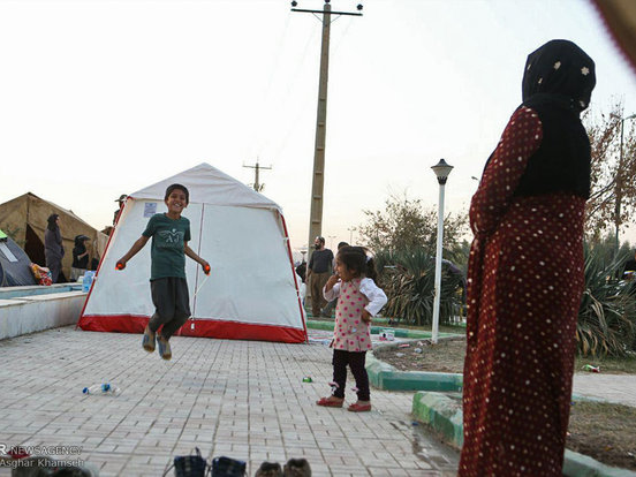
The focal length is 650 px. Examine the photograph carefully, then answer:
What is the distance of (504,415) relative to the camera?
2.72m

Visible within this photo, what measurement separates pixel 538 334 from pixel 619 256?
9.22 meters

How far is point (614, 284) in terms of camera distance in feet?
33.6

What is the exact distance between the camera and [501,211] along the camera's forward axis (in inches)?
116

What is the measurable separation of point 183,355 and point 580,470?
5803mm

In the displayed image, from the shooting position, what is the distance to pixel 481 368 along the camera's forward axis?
2917 millimetres

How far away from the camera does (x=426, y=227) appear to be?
36.2m

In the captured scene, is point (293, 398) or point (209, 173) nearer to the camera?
point (293, 398)

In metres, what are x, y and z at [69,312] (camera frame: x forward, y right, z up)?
(11.18, -4.28, -1.28)

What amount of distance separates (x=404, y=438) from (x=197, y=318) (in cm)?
649

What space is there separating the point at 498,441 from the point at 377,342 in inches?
329

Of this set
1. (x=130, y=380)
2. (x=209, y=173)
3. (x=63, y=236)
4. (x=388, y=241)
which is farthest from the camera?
(x=388, y=241)

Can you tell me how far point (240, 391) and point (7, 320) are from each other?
433cm

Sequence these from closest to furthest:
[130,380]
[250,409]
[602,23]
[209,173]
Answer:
[602,23]
[250,409]
[130,380]
[209,173]

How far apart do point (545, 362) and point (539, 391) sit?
12 centimetres

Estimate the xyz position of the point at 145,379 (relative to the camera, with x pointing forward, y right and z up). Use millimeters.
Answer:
(6222, -1648, -1351)

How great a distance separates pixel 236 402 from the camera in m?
5.36

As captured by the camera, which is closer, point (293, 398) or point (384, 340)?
point (293, 398)

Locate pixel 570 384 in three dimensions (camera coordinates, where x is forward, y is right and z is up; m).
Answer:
(2.79, 1.08, -0.62)

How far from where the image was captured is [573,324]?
2.86m

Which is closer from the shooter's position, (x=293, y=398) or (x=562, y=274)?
(x=562, y=274)

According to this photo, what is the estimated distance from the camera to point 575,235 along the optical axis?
2919 mm

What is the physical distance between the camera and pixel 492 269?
290 cm
